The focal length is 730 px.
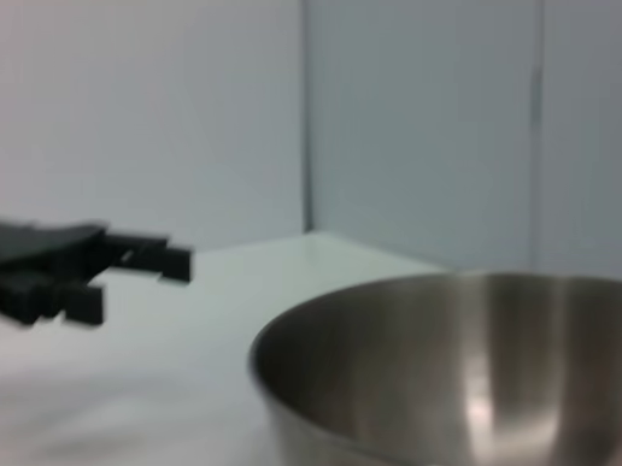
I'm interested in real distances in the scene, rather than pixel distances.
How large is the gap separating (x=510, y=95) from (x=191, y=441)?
426 millimetres

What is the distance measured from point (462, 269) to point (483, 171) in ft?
0.361

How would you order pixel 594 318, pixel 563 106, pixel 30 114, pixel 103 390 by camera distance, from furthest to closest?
pixel 30 114 > pixel 563 106 > pixel 103 390 > pixel 594 318

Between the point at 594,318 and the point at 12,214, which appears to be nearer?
the point at 594,318

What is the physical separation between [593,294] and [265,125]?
0.625 m

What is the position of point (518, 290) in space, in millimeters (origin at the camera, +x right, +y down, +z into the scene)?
(115, 32, 405)

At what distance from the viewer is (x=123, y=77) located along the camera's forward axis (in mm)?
846

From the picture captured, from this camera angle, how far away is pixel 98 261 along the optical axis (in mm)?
454

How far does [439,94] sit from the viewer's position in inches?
29.54

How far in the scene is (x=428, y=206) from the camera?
79.3 centimetres

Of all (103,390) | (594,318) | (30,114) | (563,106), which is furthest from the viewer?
(30,114)

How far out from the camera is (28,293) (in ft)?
1.213

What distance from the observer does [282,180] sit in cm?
97.8

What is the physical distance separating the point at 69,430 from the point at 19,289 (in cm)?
12.7

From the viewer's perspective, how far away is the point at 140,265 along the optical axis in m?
0.460

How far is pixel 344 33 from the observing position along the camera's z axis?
0.881 metres

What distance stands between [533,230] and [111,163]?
19.02 inches

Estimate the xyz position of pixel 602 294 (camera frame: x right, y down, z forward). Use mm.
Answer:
(151, 32, 384)

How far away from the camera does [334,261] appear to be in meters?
0.849

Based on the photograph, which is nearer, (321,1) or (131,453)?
(131,453)

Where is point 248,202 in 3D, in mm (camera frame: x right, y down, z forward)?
(-82, -40, 959)

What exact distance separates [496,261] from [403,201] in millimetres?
149

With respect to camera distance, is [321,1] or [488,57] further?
[321,1]
